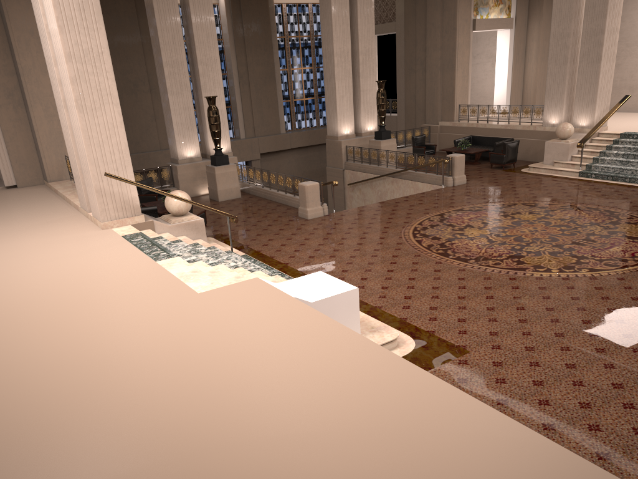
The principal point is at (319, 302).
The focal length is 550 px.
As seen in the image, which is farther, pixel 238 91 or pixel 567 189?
pixel 238 91

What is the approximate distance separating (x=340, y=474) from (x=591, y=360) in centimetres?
415

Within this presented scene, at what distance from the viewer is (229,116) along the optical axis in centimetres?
2426

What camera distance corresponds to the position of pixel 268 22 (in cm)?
2334

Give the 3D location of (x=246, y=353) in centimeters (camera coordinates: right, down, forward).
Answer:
(-64, 45, 485)

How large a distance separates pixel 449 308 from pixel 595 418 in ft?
9.41

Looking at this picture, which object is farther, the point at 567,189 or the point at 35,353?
the point at 567,189

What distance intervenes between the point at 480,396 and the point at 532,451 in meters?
2.32

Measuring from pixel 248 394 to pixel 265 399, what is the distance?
161 mm

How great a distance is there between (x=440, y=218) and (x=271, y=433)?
949 centimetres

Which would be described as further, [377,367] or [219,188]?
[219,188]

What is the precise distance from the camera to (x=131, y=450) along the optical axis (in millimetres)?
3687

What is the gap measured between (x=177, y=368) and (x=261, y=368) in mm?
738

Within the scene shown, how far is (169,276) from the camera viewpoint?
6930 millimetres

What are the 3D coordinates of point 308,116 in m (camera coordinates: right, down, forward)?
(-0.49, -8.95, 26.41)

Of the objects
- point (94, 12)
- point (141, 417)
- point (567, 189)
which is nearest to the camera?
point (141, 417)

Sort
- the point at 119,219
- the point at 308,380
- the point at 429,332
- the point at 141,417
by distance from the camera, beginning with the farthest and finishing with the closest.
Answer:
1. the point at 119,219
2. the point at 429,332
3. the point at 308,380
4. the point at 141,417

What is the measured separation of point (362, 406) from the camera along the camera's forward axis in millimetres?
3976

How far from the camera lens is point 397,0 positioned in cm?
2165

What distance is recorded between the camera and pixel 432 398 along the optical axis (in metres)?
4.02

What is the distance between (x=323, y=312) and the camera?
637 cm

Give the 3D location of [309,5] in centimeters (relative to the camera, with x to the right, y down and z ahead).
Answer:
(-44, -1340, 2478)

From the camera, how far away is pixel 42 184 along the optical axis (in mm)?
14473
